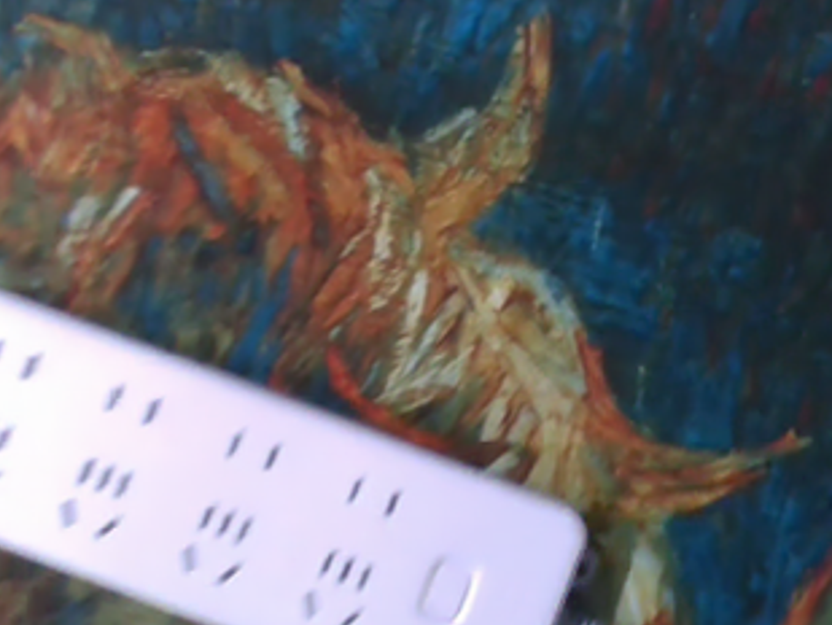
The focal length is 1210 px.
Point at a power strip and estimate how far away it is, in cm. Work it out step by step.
Location: (71, 445)
Edge pixels: (182, 614), (267, 393)
Apparent span = √((267 − 182)² + (614 − 393)²) = 237 px
Real span ≈ 7.6 cm
Depth = focal length × real span / apparent span = 1210 × 7.6 / 237 = 38.8 cm
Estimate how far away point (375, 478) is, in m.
0.393
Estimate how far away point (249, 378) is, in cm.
42.3
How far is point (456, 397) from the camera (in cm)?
42.1
